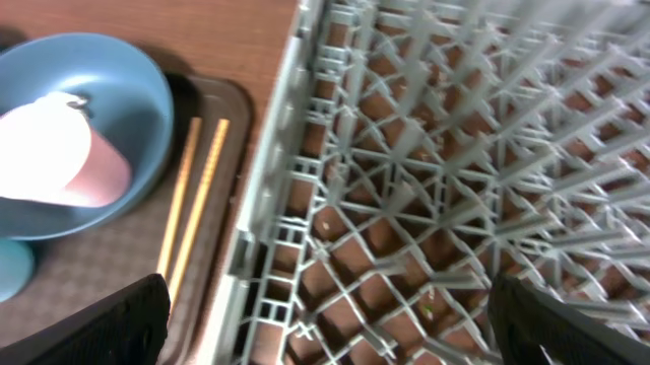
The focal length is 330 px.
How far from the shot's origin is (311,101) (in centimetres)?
34.1

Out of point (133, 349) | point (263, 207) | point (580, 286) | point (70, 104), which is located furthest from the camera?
point (70, 104)

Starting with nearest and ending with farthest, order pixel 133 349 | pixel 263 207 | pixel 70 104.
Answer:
pixel 133 349, pixel 263 207, pixel 70 104

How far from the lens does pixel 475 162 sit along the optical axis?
1.073 feet

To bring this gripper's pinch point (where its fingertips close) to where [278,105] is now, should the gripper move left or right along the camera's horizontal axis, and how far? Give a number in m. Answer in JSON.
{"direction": "left", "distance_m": 0.032}

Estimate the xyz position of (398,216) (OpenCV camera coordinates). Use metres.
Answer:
(0.071, 0.033, 0.307)

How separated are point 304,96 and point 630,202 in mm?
322

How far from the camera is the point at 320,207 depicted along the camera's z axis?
0.310 metres

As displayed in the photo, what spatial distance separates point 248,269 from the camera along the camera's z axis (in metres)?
0.237

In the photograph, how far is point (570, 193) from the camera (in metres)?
0.301

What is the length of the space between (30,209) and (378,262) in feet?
1.055

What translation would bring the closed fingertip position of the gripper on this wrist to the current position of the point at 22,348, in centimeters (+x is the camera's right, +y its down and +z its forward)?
(-5.2, -0.6, -3.8)

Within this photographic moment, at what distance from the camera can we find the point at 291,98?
271 millimetres

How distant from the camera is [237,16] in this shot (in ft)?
1.281

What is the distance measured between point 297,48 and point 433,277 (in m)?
0.226

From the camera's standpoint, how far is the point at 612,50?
11.17 inches

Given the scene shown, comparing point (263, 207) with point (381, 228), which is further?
point (381, 228)

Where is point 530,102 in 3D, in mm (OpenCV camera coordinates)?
(184, -69, 288)

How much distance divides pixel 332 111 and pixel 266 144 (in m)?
0.123

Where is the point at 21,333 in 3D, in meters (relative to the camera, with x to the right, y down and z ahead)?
(-0.262, 0.133, 0.286)

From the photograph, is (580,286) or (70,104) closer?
(580,286)

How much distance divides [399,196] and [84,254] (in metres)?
0.292

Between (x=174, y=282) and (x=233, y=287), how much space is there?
116 mm

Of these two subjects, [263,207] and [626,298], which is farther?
[626,298]

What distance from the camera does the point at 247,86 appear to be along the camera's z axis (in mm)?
362

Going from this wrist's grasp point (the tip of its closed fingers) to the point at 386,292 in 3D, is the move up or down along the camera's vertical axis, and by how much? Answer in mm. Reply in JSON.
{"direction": "down", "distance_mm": 67}

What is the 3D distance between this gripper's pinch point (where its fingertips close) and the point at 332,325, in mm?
218
